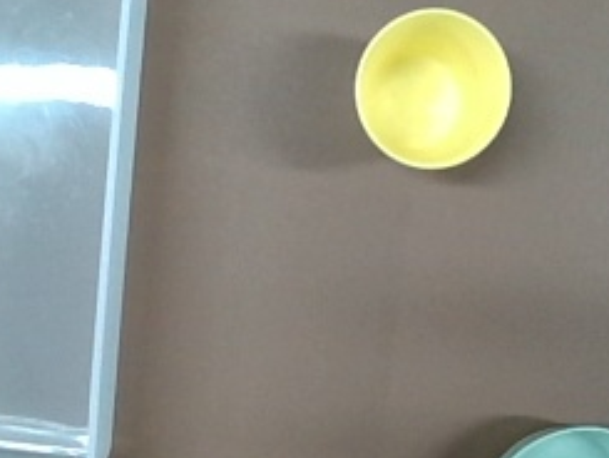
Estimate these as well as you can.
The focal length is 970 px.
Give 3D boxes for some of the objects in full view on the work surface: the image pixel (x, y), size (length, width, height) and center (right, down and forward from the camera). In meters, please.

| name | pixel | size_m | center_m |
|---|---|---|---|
| yellow bowl | [433, 88] | [0.077, 0.072, 0.063] | [0.067, -0.071, 0.537] |

